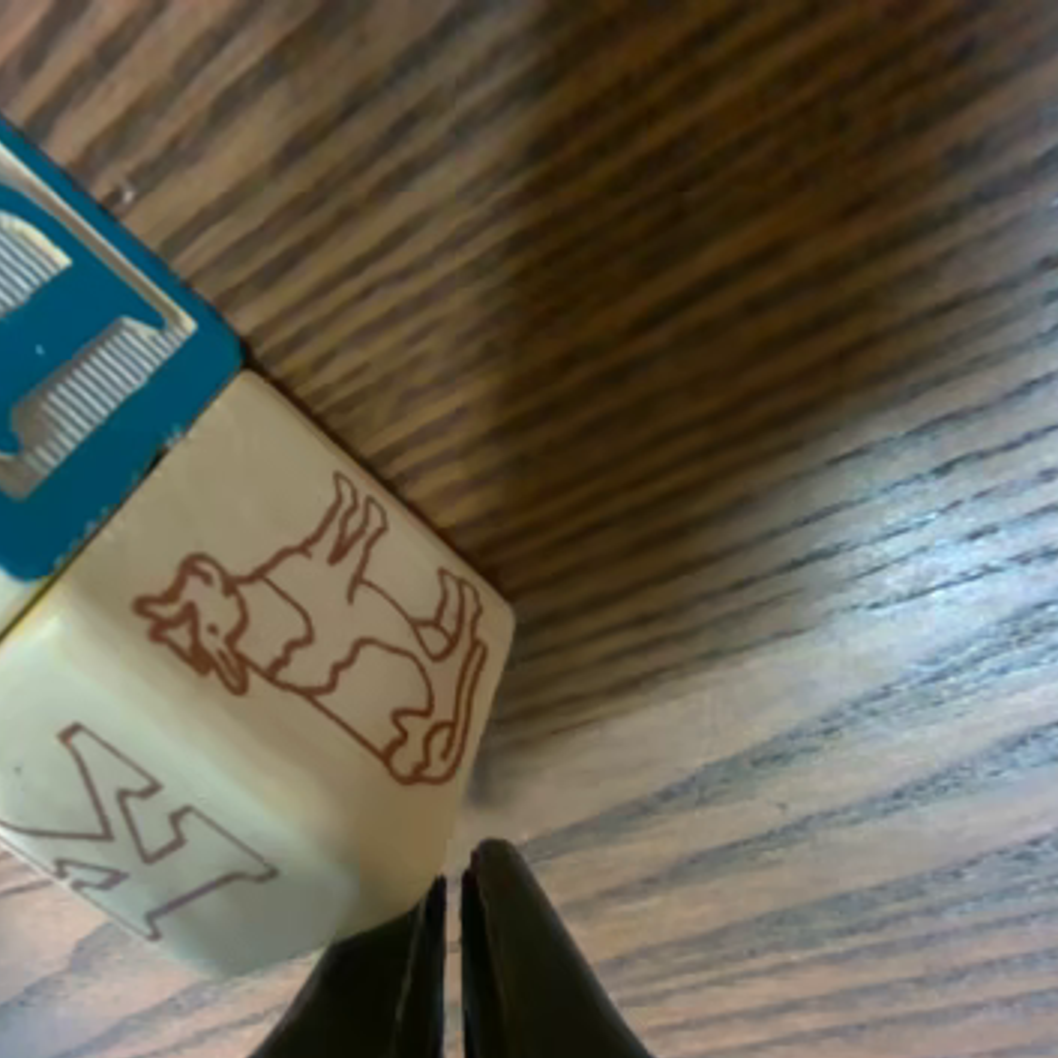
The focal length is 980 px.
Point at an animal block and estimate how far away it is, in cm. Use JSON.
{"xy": [205, 735], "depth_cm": 5.8}
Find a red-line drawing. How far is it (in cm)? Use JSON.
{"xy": [292, 624], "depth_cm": 6.5}
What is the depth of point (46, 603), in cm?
5.5
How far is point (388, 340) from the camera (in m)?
0.07
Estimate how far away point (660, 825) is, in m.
0.10
